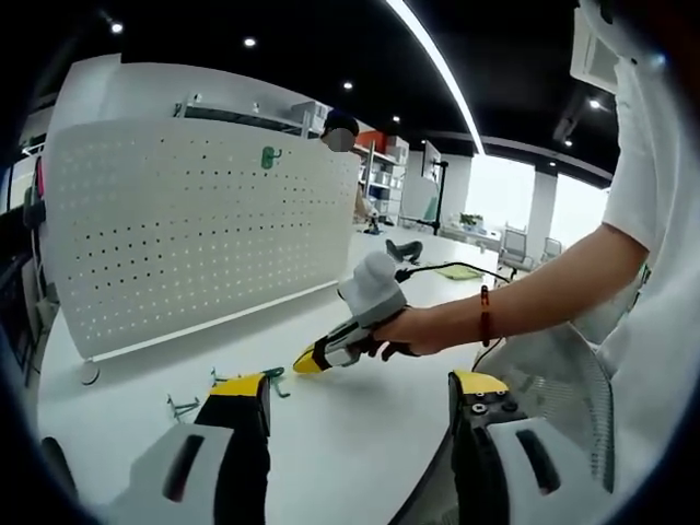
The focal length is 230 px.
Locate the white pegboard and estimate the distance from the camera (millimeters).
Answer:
[197,235], 318 millimeters

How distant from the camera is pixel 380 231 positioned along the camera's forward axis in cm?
176.0

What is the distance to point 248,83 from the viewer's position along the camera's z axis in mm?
2062

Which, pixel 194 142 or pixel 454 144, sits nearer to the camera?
pixel 194 142

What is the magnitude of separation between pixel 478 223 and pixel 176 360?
13.614ft

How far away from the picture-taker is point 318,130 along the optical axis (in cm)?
264.6

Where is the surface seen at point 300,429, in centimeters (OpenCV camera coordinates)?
(-6.6, 19.2, 22.0)

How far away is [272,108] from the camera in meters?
2.525

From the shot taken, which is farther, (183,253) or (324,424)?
(183,253)

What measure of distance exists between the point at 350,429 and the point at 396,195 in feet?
16.433

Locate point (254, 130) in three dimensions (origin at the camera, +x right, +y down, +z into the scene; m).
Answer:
(-0.183, -0.248, 0.336)

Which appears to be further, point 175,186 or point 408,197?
point 408,197

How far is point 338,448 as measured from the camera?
202mm

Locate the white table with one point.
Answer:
(328,438)

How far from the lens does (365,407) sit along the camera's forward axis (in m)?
0.269

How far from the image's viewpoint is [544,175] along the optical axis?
12.559ft

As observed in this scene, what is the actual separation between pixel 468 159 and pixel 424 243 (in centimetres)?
462.7

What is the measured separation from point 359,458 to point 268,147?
50.4cm

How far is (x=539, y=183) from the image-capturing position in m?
3.936
